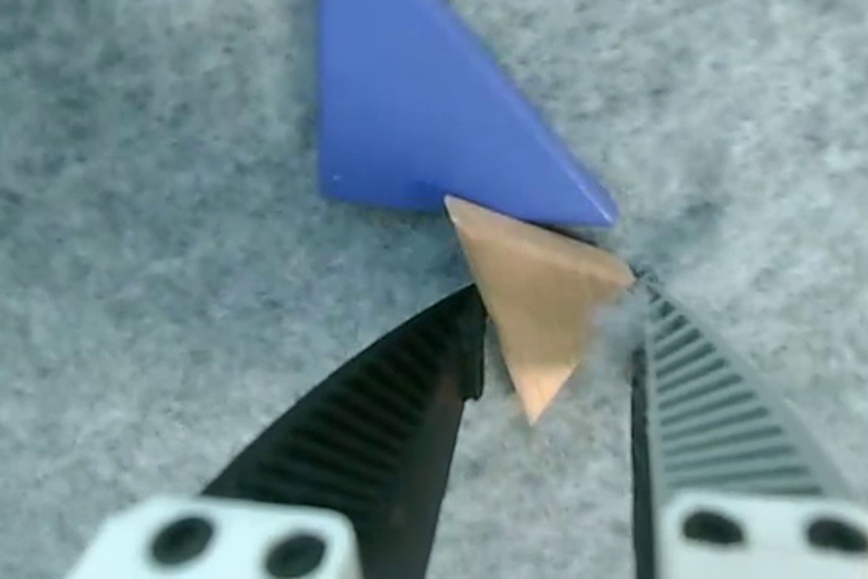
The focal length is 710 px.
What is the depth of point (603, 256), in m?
0.12
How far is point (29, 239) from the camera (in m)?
0.13
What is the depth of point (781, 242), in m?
0.12
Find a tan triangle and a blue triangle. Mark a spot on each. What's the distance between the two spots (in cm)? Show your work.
Tan triangle: at (542, 280), depth ≈ 11.4 cm
Blue triangle: at (426, 122), depth ≈ 11.1 cm
Gap in the image plane ≈ 3.1 cm
Depth gap = 11.4 − 11.1 = 0.3 cm
Distance = √(gap in the image plane² + depth gap²) = √(3.1² + 0.3²) = 3.1 cm
